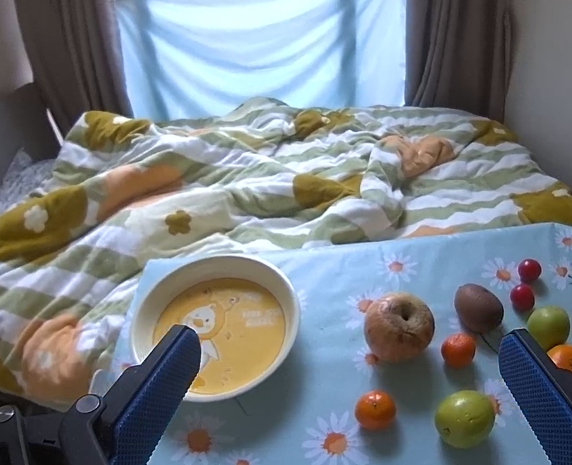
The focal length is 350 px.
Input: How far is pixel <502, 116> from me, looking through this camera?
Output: 128.8 centimetres
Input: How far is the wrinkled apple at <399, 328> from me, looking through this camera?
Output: 30.7 centimetres
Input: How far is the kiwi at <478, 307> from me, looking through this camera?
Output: 33.6 centimetres
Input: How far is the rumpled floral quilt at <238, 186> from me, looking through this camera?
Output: 91.6 centimetres
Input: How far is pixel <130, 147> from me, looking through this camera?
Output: 100.6 centimetres
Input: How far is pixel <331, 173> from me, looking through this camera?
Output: 98.6 centimetres
